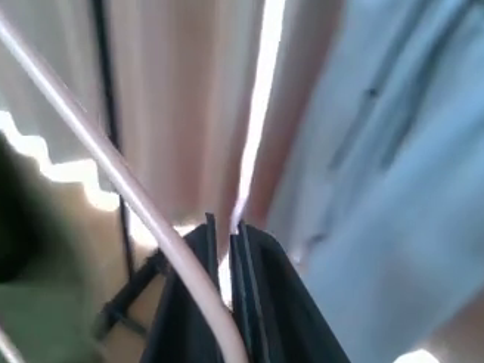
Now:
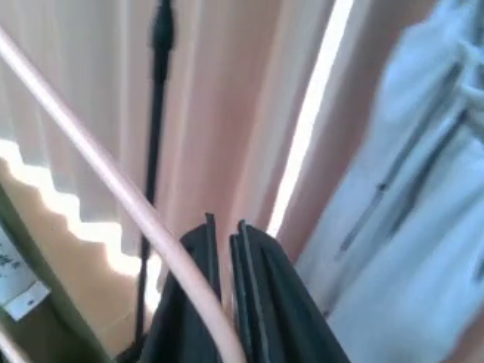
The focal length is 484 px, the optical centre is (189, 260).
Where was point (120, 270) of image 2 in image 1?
[100, 208]
